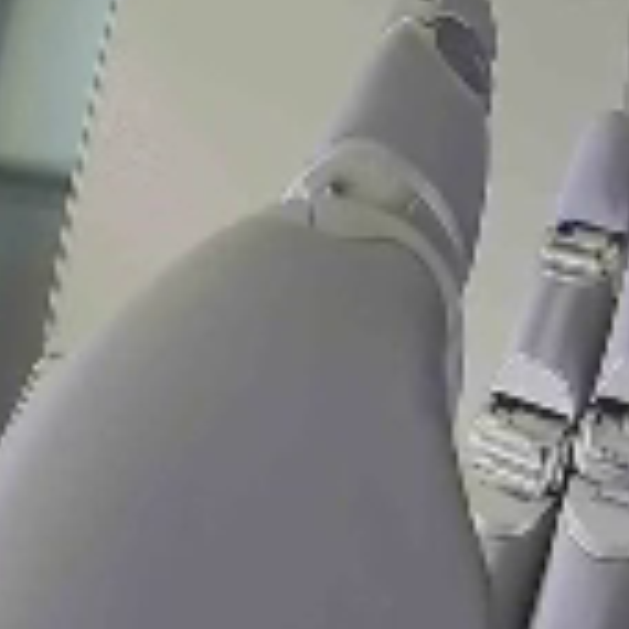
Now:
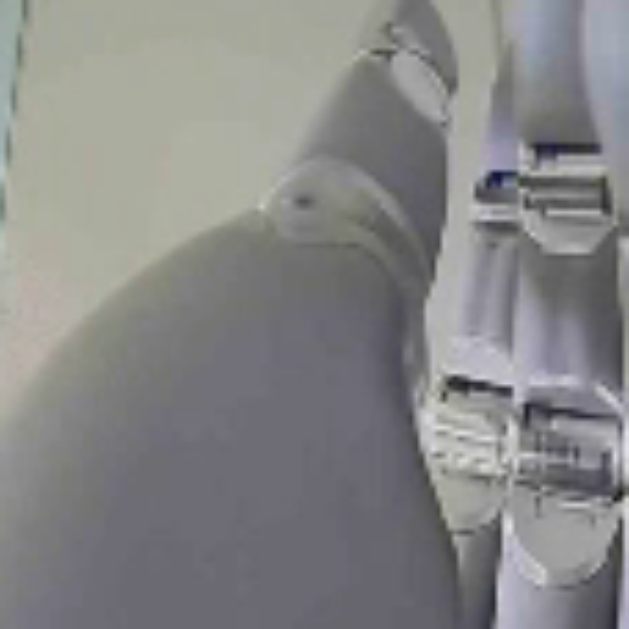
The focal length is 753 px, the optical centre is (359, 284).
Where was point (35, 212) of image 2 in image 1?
[147, 16]
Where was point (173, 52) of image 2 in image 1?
out of view
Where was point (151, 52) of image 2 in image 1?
out of view
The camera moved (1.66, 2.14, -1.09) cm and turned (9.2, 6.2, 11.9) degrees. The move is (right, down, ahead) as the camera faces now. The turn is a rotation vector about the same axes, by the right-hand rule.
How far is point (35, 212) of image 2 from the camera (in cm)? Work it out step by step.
Match in image 1: (147, 16)
Lens distortion: too large to triangulate
Depth ≈ 118.3 cm
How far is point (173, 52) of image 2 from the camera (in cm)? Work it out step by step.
Match in image 1: out of view, so can't triangulate
Depth ≈ 115.9 cm
